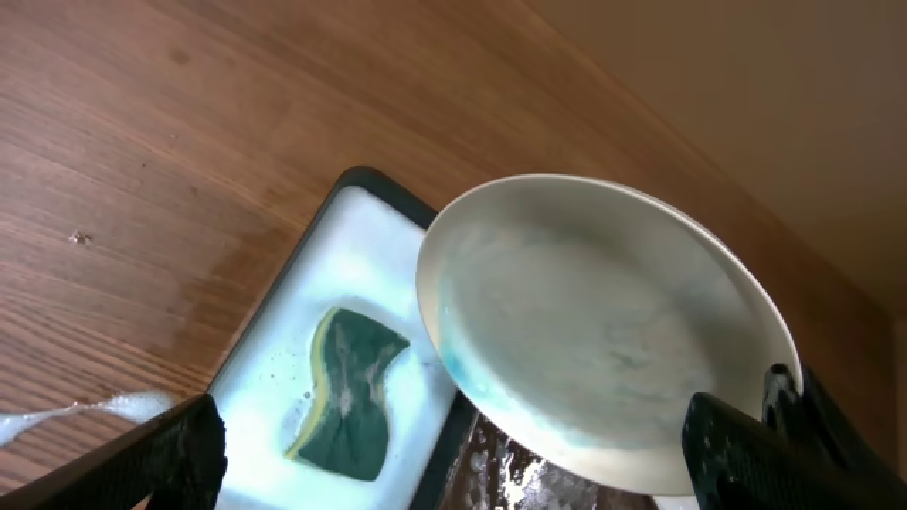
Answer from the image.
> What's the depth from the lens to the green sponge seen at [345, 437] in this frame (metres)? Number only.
0.345
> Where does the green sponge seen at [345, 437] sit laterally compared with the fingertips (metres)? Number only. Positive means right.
-0.082
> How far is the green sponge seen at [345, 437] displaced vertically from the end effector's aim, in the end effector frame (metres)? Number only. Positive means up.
-0.202
